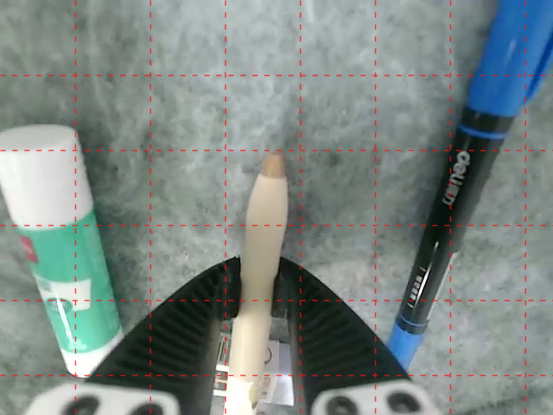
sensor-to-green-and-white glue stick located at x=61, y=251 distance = 11cm
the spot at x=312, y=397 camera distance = 8cm
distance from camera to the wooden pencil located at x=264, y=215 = 11cm
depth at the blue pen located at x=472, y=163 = 10cm
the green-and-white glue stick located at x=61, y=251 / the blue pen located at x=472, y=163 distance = 11cm
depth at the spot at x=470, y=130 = 10cm
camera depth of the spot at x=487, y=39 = 9cm
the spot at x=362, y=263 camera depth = 13cm
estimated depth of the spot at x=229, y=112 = 11cm
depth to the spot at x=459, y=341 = 15cm
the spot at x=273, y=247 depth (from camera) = 11cm
